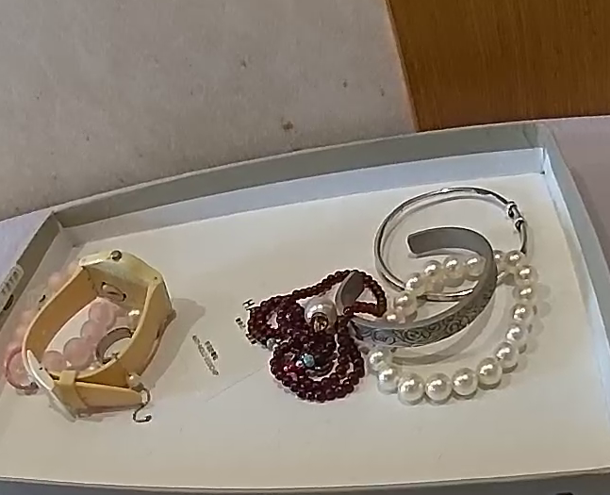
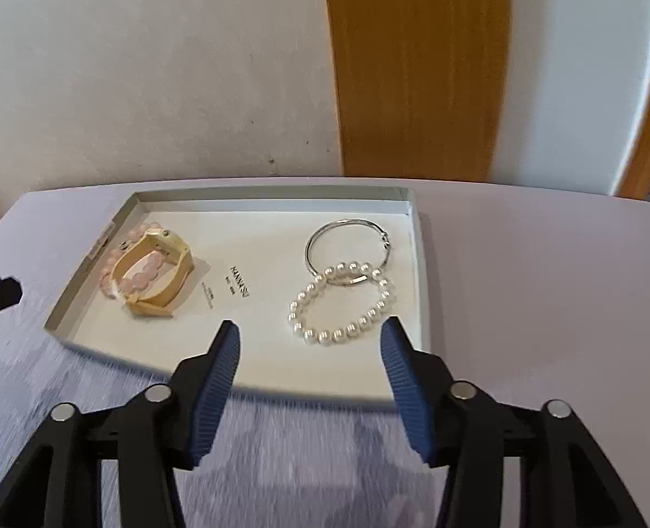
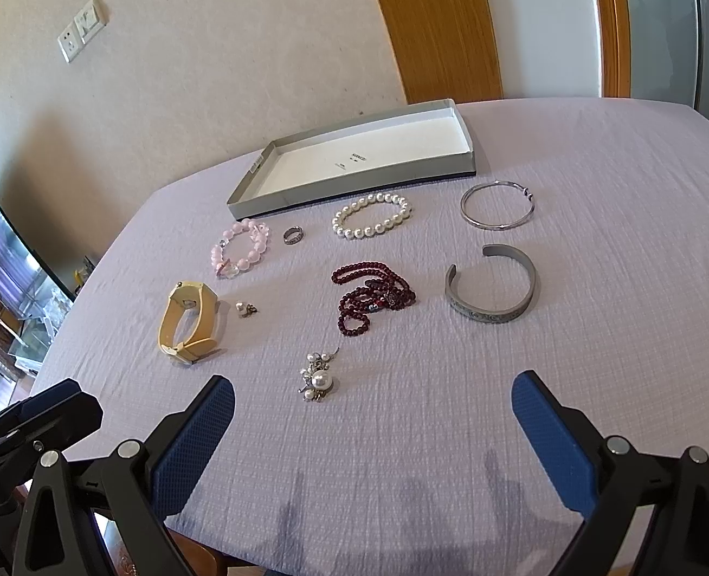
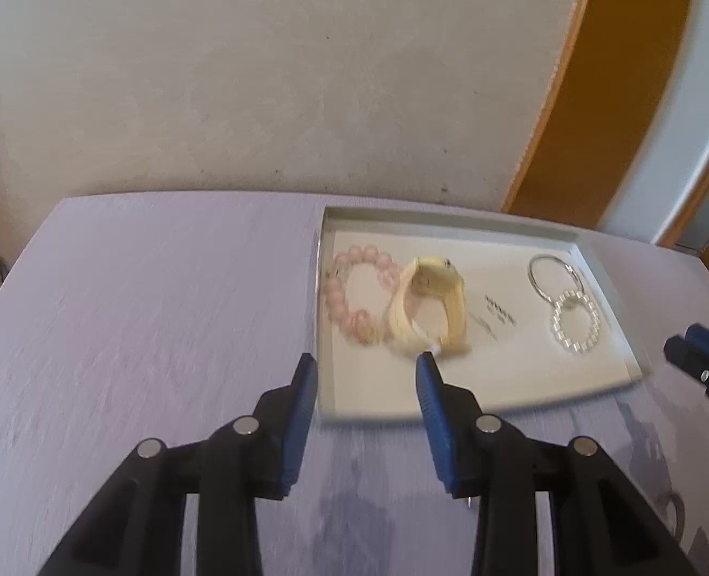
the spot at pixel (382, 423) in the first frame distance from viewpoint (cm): 19.9
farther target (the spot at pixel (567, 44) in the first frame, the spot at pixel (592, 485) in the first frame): spot at pixel (567, 44) in the first frame
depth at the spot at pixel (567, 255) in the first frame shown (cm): 23.4
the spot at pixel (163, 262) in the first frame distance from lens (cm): 31.6
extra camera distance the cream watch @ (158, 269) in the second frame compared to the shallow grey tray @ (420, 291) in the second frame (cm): 5.6
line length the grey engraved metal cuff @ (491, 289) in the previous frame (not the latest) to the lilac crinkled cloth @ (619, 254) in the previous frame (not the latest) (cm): 11.6
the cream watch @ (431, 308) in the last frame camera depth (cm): 26.4
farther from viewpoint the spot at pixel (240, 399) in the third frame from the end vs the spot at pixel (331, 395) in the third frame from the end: spot at pixel (240, 399) in the third frame from the end
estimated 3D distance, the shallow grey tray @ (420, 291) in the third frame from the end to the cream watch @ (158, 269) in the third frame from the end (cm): 22.6
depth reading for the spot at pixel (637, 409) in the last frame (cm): 21.1
